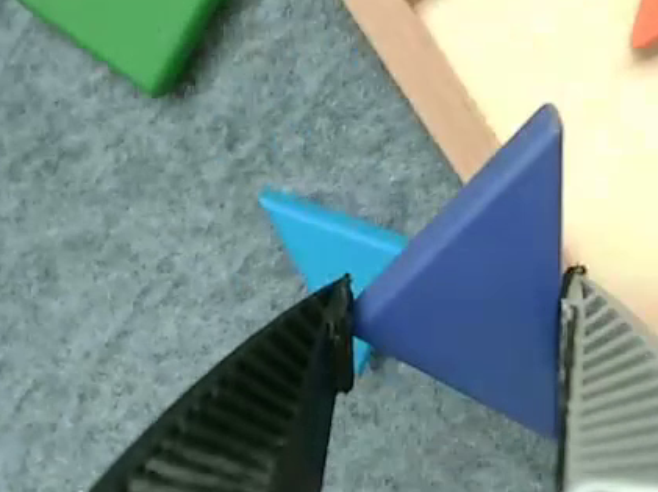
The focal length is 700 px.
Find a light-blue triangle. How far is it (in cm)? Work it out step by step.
Pixel: (330, 244)
Edges: (308, 287), (335, 210)
Size in pixels = sqrt((335 - 308)**2 + (287 - 210)**2) = 82 px
Real size ~ 1.8 cm
Distance from the camera = focal length * real size / size in pixels = 700 * 1.8 / 82 = 15.4 cm
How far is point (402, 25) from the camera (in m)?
0.14
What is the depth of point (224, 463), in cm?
8.6
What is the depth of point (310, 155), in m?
0.16
